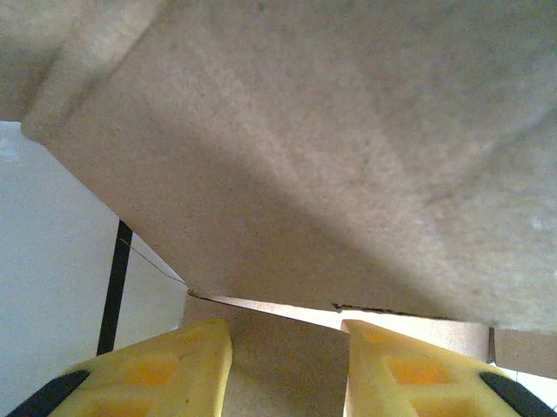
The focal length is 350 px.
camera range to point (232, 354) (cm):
9.0
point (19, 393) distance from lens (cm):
7.4
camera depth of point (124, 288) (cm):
8.9
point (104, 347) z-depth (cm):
8.6
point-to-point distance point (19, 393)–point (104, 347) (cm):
1.8
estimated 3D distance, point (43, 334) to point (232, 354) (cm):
4.4
